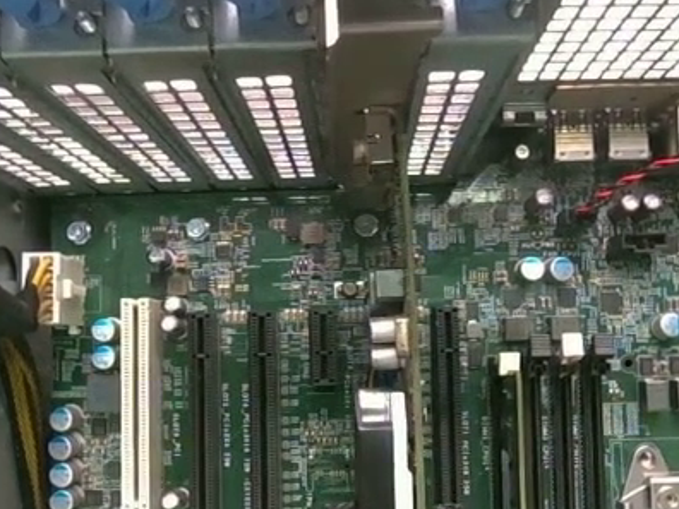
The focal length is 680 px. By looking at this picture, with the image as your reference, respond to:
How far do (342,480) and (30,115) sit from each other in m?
0.146

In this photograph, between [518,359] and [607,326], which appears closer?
[518,359]

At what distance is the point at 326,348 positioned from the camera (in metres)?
0.228

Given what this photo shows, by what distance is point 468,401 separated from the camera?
0.746ft

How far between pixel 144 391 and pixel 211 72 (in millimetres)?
121

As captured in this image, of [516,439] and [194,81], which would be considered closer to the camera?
[194,81]

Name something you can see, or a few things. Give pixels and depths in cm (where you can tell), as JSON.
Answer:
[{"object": "gpu", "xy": [384, 468]}, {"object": "green motherboard", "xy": [285, 401], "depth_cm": 23.0}]

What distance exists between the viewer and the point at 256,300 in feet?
0.773

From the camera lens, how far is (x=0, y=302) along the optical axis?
0.177 metres

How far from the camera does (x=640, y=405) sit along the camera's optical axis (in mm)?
225

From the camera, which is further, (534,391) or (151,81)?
(534,391)

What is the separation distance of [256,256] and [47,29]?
116 millimetres

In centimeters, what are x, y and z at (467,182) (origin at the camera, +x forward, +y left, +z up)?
(23.8, -4.5, 2.5)

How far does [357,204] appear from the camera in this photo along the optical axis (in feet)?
0.782

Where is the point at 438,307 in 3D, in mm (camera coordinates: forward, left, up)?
(229, -34, -18)

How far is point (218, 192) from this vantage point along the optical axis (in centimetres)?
24.1

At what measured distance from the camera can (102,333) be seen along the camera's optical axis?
0.748 feet

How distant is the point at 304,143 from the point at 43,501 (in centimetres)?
14.8
